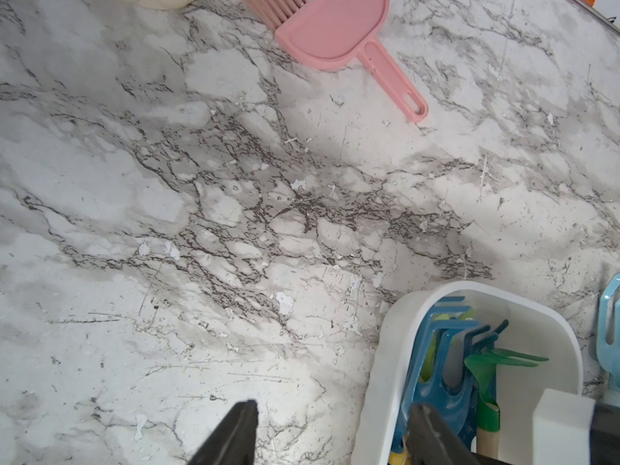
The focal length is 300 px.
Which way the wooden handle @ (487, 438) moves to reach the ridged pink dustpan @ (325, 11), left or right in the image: left.
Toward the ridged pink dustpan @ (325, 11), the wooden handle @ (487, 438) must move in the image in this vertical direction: up.
